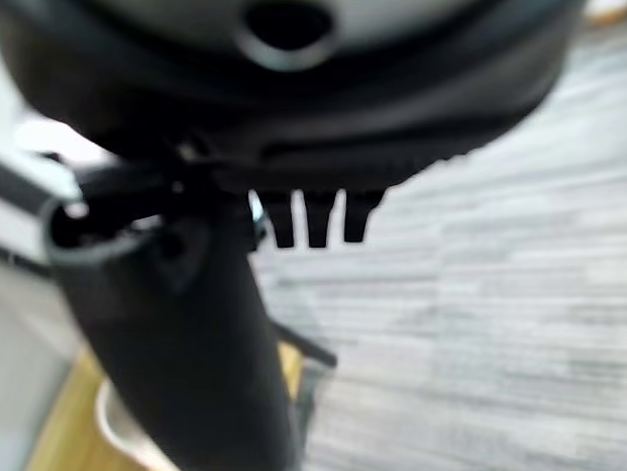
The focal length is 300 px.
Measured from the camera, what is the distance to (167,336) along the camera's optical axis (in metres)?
0.068

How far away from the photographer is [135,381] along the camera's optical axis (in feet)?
0.237

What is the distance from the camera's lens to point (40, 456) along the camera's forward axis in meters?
0.386

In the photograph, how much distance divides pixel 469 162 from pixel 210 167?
76.9 cm

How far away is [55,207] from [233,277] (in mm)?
41

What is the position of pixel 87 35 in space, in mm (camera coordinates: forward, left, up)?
(41, 30, 26)

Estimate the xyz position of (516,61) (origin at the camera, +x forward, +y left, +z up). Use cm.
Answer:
(4.7, -3.1, 2.6)

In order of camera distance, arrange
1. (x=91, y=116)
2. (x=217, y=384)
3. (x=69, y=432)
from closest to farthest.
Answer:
1. (x=91, y=116)
2. (x=217, y=384)
3. (x=69, y=432)

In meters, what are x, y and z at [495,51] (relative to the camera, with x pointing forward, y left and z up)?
(0.045, -0.026, 0.027)

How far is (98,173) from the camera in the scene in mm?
62

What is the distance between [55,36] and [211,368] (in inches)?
2.74

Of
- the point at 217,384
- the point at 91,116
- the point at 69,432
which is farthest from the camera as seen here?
the point at 69,432

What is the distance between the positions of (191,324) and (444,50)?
0.070 metres

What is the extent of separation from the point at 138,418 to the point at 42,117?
7.4 cm

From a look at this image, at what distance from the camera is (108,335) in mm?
66

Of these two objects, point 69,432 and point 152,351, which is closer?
point 152,351

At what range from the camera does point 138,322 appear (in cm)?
6.5

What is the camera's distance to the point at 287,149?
58 millimetres

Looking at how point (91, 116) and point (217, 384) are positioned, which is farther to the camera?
point (217, 384)

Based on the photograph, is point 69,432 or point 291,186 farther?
point 69,432

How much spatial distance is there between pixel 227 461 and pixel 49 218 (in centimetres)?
8.2

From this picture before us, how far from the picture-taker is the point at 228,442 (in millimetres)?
88

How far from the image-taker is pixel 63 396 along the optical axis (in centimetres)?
42.9
